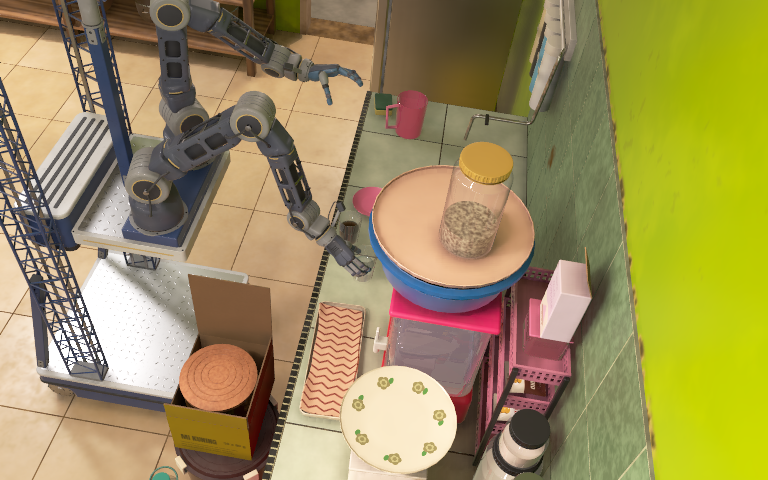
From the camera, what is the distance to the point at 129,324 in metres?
2.646

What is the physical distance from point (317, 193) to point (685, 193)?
2545 millimetres

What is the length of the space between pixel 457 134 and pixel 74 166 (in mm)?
1308

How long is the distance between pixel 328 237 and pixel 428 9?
1471mm

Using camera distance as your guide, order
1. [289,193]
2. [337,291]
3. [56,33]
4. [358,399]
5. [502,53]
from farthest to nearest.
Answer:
1. [56,33]
2. [502,53]
3. [337,291]
4. [289,193]
5. [358,399]

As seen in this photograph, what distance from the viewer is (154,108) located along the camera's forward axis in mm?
3770

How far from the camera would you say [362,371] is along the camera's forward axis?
6.220 feet

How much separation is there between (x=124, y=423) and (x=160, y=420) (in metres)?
0.127

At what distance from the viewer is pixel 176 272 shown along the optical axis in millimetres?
2829

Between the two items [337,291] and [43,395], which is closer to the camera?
[337,291]

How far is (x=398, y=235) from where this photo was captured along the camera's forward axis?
1.466 meters

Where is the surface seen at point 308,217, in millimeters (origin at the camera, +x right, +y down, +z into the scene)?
(-204, -61, 1905)

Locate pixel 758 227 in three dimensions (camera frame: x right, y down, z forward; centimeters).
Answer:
(42.7, -1.4, 80.3)

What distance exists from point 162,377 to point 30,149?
165.2 cm

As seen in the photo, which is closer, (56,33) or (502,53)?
(502,53)

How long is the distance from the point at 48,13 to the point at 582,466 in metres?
3.956

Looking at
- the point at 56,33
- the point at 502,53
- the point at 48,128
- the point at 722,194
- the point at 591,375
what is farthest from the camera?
the point at 56,33

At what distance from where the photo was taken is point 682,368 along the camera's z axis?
942 millimetres

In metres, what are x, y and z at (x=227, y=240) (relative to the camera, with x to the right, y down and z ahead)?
(-0.712, 0.002, 3.201)

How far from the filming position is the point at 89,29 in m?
1.715

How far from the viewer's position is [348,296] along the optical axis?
2.059 metres

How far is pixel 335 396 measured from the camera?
182.9 cm

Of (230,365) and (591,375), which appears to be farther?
(230,365)
